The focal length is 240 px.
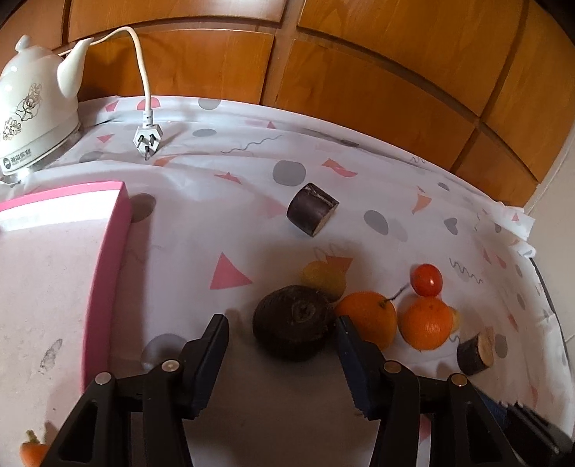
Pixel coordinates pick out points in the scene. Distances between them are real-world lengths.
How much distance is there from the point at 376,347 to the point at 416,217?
21.8 centimetres

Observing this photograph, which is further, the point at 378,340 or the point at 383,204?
the point at 383,204

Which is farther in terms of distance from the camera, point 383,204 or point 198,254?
point 383,204

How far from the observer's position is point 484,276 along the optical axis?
235mm

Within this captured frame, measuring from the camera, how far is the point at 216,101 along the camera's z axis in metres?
0.27

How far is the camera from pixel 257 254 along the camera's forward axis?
0.16m

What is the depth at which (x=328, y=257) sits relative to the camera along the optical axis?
0.589 feet

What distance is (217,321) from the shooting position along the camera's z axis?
0.334 ft

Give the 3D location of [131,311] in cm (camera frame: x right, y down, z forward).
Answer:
(-8.4, 4.1, 10.5)

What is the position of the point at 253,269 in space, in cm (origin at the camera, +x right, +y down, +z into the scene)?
(-2.2, 2.2, 14.9)

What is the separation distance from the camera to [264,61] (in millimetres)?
271

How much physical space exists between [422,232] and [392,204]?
4.9 cm

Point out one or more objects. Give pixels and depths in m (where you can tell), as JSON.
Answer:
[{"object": "yellow fruit", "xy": [321, 274], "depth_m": 0.140}, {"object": "white kettle", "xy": [29, 110]}, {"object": "carrot", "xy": [32, 454]}, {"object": "pink box", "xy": [107, 264], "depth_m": 0.104}, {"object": "dark round fruit", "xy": [292, 321], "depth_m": 0.109}, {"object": "red tomato", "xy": [427, 279], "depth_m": 0.171}]

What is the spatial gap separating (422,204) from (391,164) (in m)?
0.11

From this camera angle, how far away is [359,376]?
0.07 meters

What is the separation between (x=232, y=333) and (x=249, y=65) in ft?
1.09

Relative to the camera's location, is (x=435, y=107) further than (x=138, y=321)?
Yes

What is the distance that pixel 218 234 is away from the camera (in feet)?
0.52
